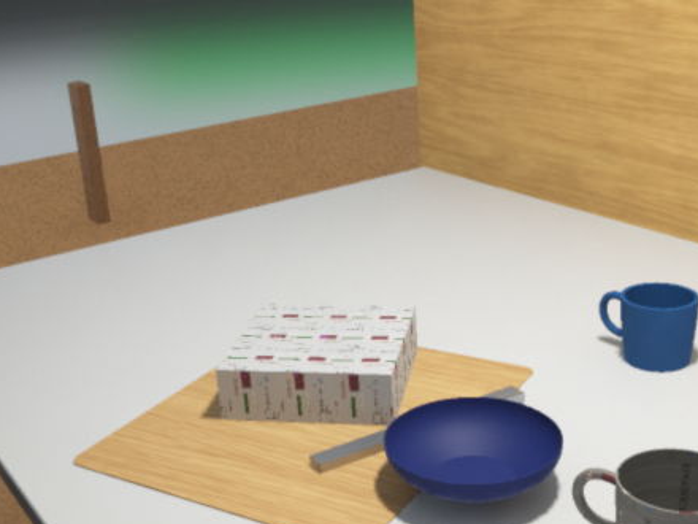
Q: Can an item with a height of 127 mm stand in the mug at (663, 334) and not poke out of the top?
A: No.
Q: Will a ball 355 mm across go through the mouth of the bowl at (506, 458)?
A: No.
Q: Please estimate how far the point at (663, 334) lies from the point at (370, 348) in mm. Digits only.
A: 322
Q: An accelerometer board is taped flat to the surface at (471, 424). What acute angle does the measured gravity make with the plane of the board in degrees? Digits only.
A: 48
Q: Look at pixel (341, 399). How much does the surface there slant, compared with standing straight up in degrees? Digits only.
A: 0
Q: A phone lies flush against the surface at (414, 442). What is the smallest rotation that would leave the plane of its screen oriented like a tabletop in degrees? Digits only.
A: 39
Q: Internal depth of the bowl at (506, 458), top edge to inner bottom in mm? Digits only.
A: 42
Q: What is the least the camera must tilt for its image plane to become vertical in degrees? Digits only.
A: 19
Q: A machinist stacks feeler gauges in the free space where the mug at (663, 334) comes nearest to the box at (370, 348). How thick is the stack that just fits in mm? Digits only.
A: 216
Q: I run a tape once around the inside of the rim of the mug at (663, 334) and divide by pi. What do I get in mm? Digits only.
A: 76
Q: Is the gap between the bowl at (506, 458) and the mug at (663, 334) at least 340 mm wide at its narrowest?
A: No.
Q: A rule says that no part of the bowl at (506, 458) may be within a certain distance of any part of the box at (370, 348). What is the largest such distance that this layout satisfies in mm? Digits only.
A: 51
